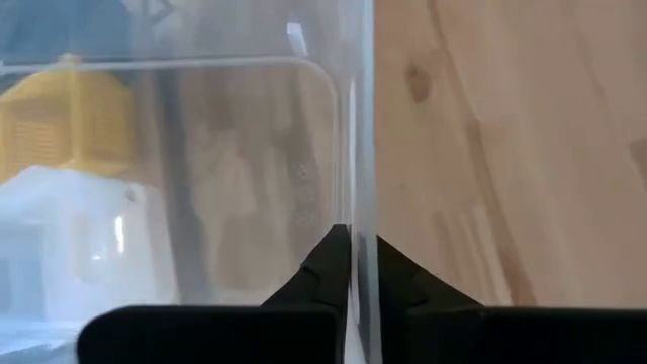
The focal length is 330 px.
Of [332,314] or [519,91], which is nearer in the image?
[332,314]

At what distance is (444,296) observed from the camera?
0.062 metres

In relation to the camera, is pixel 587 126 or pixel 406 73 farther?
pixel 406 73

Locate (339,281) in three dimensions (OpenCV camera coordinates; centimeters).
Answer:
(0.3, 2.0, 6.7)

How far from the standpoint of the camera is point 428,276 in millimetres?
70

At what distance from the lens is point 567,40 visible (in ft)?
0.769

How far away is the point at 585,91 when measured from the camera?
0.229m

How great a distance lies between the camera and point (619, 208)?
0.218m

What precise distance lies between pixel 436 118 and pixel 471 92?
3.3 centimetres

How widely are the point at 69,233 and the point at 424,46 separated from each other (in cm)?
29.7

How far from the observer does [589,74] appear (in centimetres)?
22.8

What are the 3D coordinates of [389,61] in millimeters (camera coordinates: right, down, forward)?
(57, -110, 290)

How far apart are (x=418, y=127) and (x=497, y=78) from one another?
7.0 centimetres

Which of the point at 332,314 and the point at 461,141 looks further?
the point at 461,141

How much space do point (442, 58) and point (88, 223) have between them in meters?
0.287

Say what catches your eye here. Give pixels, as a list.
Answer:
- clear basket [254, 172]

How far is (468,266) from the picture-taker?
25.4 cm

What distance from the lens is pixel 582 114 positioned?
8.99 inches
